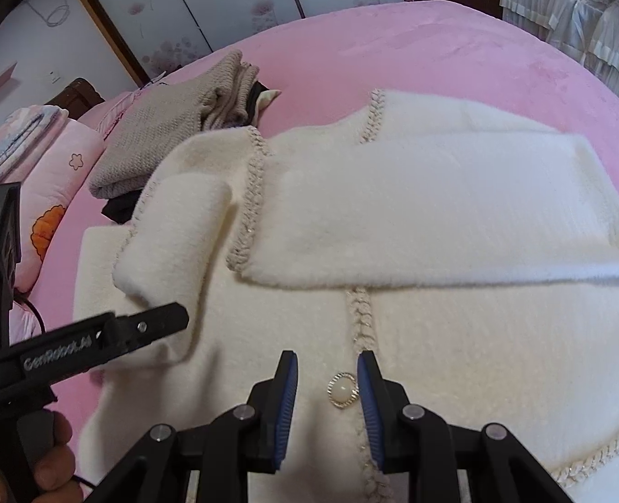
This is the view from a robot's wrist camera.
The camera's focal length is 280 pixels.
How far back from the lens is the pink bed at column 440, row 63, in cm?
About 35.9 cm.

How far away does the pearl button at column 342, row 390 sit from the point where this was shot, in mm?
That's 149 mm.

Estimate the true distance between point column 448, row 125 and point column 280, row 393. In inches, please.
roughly 11.5 in

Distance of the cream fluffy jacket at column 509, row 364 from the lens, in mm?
It's 126 mm away.

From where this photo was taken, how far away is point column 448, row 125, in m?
It's about 0.250 m away.

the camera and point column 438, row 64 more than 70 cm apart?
no

